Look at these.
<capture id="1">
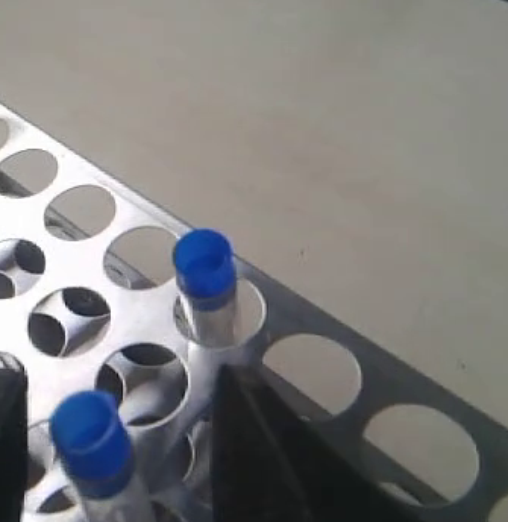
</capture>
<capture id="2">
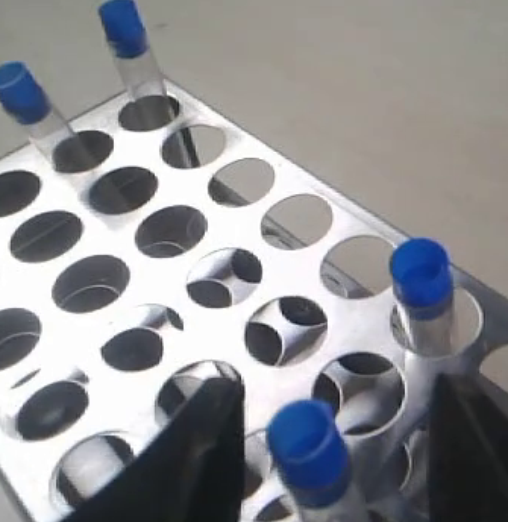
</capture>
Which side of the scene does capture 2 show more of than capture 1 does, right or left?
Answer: left
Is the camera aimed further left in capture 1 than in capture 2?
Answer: no
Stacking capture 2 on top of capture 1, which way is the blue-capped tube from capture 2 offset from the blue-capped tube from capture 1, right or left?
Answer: right
